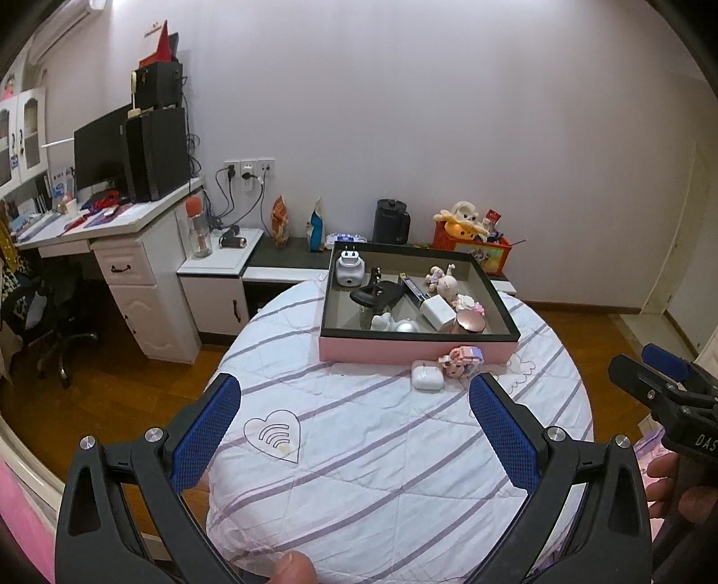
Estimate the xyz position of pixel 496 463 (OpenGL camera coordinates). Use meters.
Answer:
(0.168, -0.195, -0.246)

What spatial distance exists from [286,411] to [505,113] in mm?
1417

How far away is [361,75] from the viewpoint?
88.2 centimetres

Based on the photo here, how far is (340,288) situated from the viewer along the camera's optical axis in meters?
0.49

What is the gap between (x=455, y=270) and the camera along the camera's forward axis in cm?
53.8

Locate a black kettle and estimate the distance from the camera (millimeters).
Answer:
[391,223], 1146 millimeters

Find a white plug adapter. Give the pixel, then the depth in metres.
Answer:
[349,272], 0.477 metres

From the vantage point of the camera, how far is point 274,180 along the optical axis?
116.5 centimetres

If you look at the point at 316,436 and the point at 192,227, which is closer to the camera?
the point at 316,436

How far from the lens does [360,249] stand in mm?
524

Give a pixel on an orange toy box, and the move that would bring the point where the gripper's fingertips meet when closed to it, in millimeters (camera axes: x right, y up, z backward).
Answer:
[493,259], offset (650, 199, -1015)

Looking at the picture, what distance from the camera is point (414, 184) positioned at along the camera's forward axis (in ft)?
3.89

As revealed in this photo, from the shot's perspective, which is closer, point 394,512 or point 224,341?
point 394,512

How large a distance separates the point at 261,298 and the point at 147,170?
28.65 inches

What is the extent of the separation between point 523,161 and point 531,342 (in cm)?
114.7

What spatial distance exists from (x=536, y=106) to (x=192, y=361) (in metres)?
2.09

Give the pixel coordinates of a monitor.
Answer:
(112,148)

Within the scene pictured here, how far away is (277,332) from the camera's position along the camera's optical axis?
0.39m

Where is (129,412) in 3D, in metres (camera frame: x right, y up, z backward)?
(-1.012, -0.531, -0.869)

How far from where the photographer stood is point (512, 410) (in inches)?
3.07

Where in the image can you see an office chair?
(59, 315)
